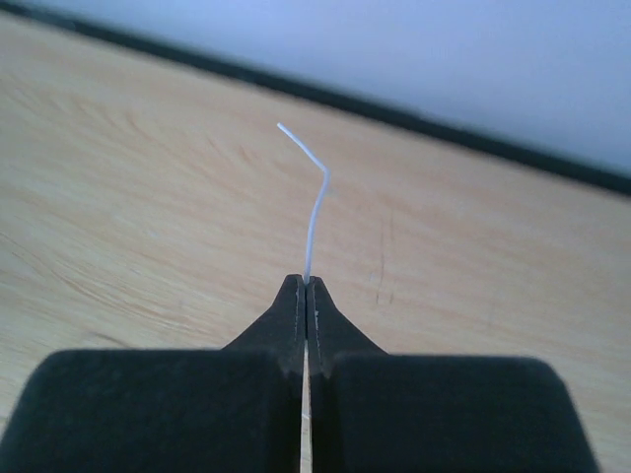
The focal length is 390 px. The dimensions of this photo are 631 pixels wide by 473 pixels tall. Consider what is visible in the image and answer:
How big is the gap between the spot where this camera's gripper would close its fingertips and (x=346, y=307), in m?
0.202

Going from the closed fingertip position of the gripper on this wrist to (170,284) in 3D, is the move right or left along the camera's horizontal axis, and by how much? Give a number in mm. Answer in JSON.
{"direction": "left", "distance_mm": 128}

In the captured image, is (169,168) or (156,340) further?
(169,168)

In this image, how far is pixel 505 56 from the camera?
30.9 centimetres

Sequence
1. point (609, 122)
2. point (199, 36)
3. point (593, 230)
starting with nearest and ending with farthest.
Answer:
point (609, 122) → point (593, 230) → point (199, 36)

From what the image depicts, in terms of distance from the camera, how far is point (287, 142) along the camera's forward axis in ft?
1.260

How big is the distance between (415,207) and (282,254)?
5.23 inches

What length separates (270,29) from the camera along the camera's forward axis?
36.9cm

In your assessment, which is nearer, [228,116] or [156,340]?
[156,340]

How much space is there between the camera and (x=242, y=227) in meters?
0.362

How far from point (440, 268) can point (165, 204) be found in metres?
0.264

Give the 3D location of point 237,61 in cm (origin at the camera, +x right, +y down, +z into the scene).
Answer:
(-9.1, -20.0, 43.3)

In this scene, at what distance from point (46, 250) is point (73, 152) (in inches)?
3.99

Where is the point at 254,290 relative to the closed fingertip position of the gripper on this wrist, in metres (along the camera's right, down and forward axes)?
(-0.051, 0.028, 0.199)

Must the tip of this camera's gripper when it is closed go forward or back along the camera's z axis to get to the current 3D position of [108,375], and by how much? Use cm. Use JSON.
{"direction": "back", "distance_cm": 11.7}

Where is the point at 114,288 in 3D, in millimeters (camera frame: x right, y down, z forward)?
(-184, 45, 349)

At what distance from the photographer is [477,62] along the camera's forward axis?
32.3cm

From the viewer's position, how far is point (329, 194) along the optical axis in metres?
0.370

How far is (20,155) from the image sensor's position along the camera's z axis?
38.3 cm

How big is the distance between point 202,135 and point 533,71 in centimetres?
30.3

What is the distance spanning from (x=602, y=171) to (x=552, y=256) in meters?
0.121

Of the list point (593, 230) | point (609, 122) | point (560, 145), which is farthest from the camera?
point (560, 145)

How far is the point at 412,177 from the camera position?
0.374 meters

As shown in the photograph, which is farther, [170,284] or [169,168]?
[169,168]

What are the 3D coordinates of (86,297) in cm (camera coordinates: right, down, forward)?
(-20.9, 5.2, 34.7)

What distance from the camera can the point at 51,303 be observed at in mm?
345

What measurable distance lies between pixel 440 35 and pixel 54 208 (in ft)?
1.252
